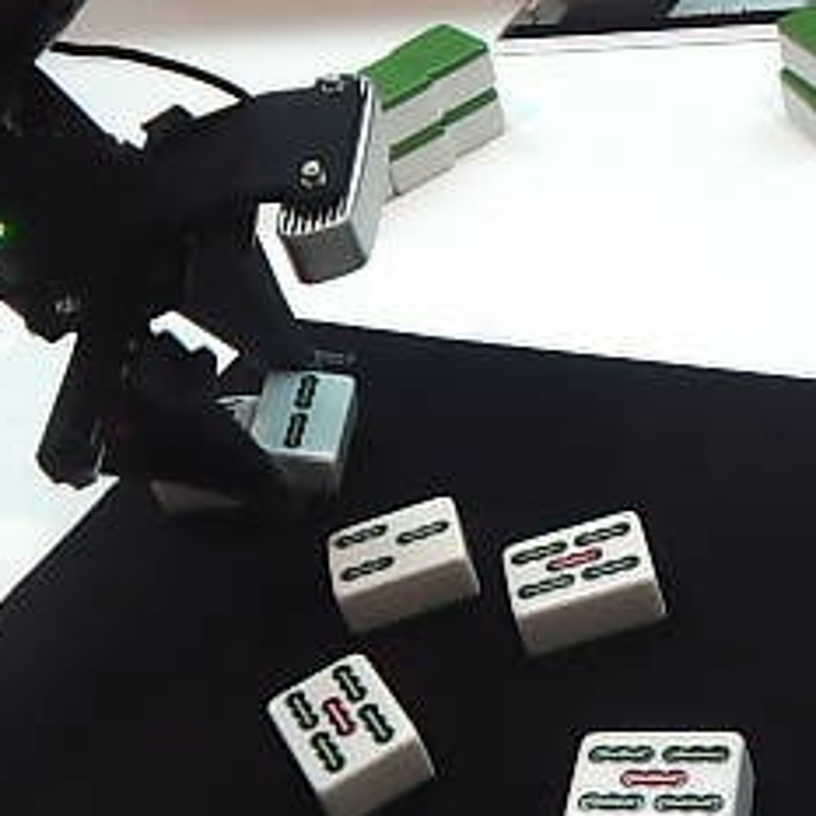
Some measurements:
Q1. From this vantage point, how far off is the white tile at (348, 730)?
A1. 44.8cm.

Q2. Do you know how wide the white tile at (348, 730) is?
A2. 3.3cm.

